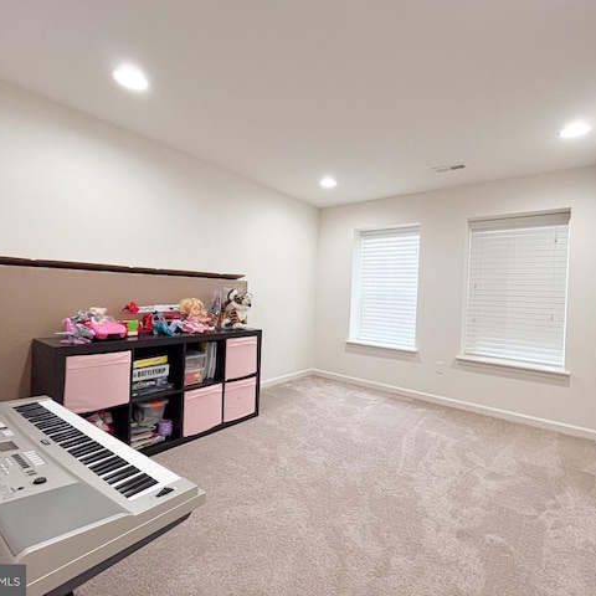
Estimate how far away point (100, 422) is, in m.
2.31
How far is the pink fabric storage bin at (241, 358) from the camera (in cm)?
305.3
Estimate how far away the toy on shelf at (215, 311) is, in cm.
328.5
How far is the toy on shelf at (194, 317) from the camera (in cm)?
292.0
